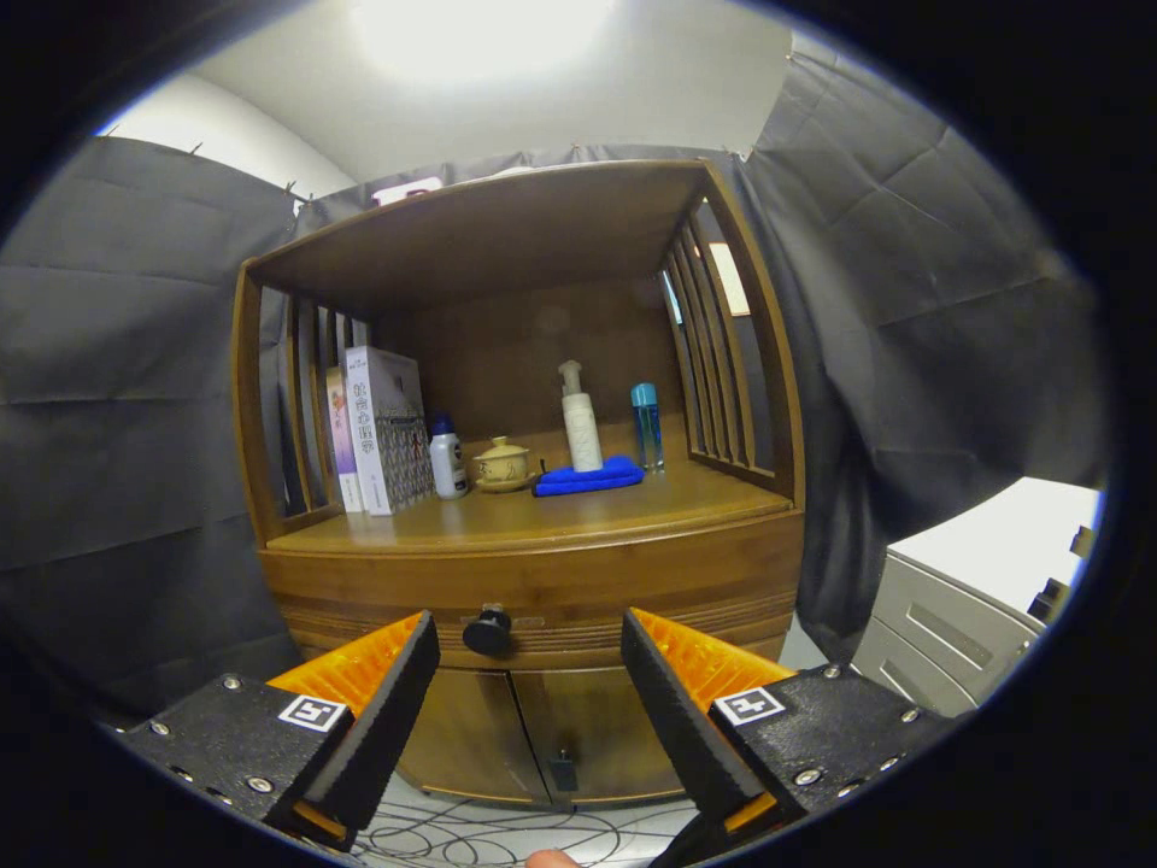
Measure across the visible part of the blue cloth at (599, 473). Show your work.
True size: about 13.0 cm
Edge pixels: (537, 482), (640, 468)
Size in pixels = sqrt((640 - 537)^2 + (482 - 468)^2) = 104 px
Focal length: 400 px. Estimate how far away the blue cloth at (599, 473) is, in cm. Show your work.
Depth = focal length * true size / size in pixels = 400 * 13.0 / 104 = 50.0 cm
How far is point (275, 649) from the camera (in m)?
0.775
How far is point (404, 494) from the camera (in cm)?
51.9
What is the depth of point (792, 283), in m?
0.905
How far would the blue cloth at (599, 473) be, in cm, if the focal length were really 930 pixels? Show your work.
Depth = focal length * true size / size in pixels = 930 * 13.0 / 104 = 116.2 cm
